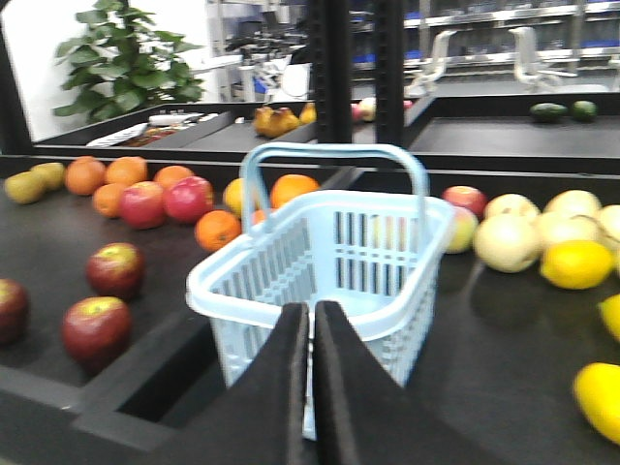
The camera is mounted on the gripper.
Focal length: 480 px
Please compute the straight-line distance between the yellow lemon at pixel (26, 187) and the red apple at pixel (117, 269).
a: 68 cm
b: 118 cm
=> a
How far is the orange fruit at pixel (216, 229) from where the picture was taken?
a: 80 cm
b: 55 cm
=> a
